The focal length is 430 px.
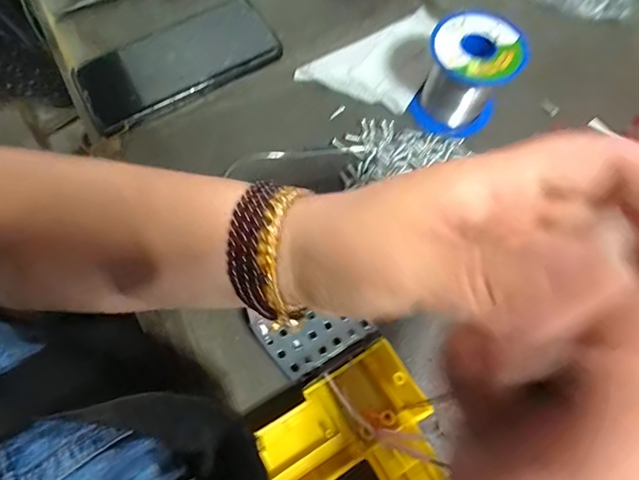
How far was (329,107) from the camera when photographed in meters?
0.347

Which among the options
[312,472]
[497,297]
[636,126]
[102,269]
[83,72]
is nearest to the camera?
[497,297]

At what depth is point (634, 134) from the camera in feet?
1.190

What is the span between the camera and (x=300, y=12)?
0.370 meters

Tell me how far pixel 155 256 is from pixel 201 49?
0.759ft

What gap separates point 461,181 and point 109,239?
0.469ft

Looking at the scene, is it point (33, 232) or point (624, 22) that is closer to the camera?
point (33, 232)

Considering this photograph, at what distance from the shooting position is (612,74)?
15.01 inches

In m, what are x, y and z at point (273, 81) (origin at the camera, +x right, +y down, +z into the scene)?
(-0.040, -0.134, 0.353)

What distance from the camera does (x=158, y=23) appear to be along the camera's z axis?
35.4 centimetres

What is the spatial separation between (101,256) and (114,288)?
0.055ft

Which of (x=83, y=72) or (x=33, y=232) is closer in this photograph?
(x=33, y=232)

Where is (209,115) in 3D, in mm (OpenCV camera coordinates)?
(-91, -103, 343)

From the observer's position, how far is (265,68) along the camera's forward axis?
13.87 inches

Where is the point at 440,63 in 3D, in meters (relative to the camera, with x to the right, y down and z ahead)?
(0.090, -0.133, 0.324)

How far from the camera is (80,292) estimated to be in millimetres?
201

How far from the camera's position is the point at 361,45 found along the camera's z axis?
14.38 inches

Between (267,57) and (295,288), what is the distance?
0.258 m

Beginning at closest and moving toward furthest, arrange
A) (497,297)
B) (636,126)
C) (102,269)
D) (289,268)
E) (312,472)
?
(497,297), (289,268), (102,269), (312,472), (636,126)

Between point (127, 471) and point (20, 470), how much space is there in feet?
0.139

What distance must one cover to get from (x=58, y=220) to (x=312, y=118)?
216mm

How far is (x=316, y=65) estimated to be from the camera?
1.155ft
